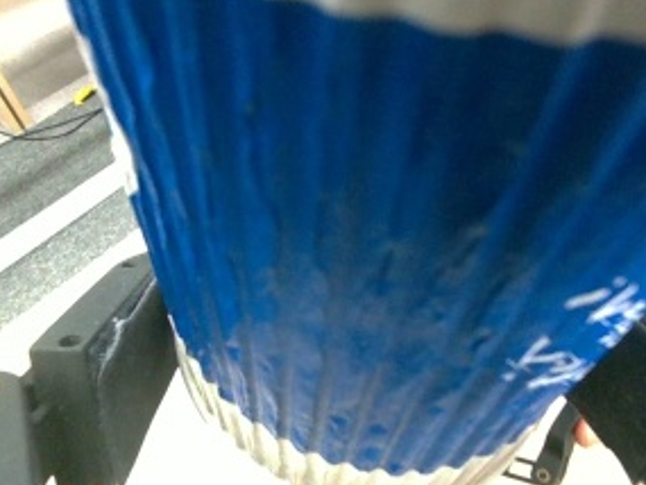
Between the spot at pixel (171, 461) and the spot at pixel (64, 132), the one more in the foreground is the spot at pixel (171, 461).
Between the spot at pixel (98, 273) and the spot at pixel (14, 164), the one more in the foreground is the spot at pixel (98, 273).
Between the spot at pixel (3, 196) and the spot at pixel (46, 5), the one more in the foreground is the spot at pixel (3, 196).
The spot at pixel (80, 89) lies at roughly 1.7 m from the camera.
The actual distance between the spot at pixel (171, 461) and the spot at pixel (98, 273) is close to 0.2 m.
